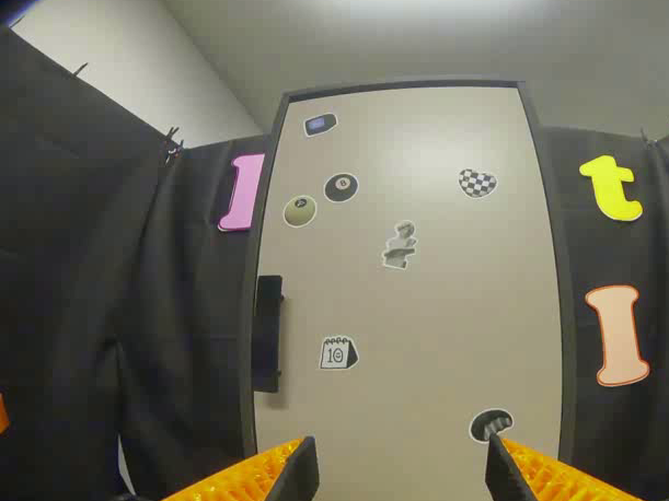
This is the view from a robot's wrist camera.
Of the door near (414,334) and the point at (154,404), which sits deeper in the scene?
the point at (154,404)
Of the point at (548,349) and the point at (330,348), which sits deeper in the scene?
the point at (330,348)
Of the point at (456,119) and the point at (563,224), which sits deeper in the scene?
the point at (456,119)
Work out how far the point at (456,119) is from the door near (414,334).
315mm
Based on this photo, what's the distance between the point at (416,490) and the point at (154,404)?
889mm
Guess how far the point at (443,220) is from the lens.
378mm
